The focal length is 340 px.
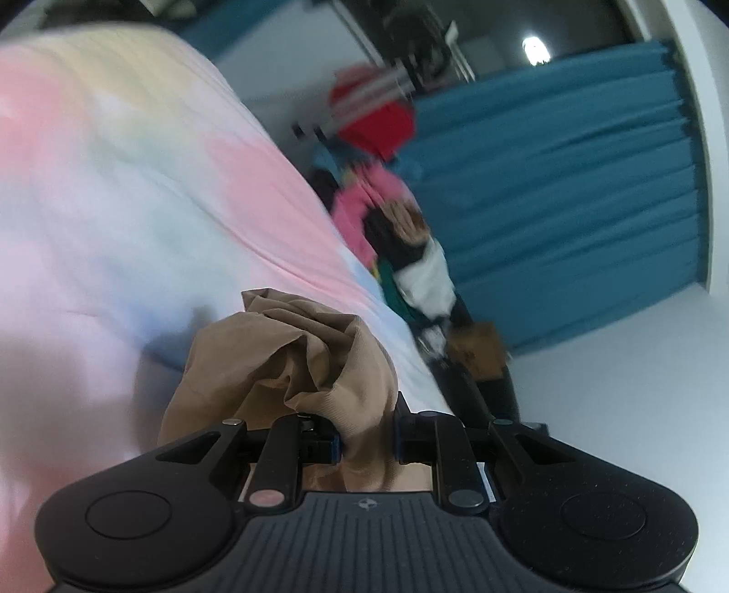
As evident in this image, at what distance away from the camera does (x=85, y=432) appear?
0.178 m

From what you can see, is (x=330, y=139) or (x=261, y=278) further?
(x=330, y=139)

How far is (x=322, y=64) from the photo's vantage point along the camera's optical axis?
4.007 ft

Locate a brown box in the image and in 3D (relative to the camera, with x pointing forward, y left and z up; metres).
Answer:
(479,356), at (1.768, -0.613, -0.226)

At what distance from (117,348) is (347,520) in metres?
0.267

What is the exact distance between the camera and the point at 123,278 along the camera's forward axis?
0.250 meters

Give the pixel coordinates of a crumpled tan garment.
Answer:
(292, 361)

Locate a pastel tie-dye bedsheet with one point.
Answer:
[137, 183]

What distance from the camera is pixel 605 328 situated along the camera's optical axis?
5.891 ft

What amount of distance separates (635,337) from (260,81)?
8.263 ft

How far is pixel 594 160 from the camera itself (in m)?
1.272

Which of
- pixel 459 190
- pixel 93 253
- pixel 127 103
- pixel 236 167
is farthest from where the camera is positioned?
pixel 459 190

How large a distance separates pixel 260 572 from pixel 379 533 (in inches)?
0.89

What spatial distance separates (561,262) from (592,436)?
3.147 ft

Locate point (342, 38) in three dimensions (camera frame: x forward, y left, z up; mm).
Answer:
(1139, 106, 1228)

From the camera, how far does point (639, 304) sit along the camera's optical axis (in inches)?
66.13

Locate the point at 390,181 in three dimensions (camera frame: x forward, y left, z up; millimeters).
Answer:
(1358, -104, 564)

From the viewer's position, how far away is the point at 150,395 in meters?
0.241

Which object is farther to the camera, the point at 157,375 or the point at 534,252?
the point at 534,252

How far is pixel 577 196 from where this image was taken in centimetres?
141.1

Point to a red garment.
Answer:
[378,123]
